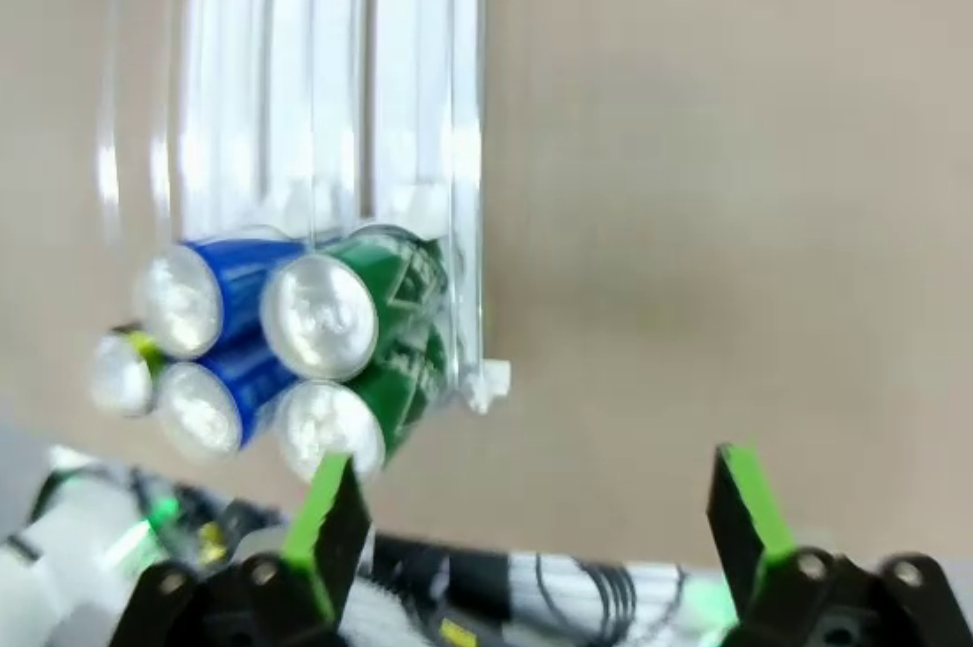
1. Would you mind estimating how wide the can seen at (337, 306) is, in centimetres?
around 5cm
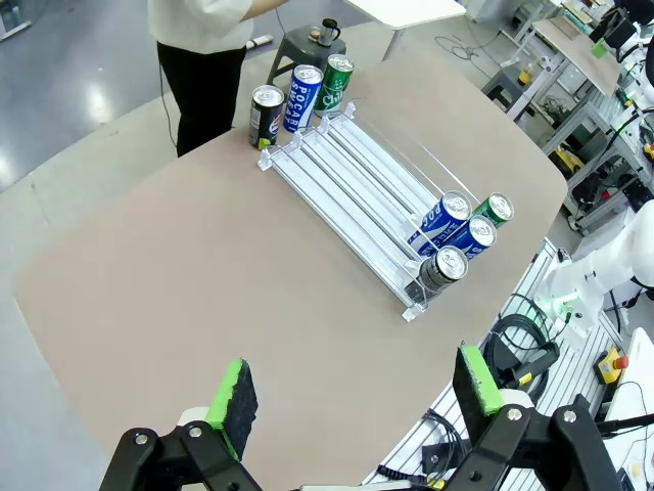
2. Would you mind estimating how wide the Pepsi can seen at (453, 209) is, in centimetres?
around 5cm
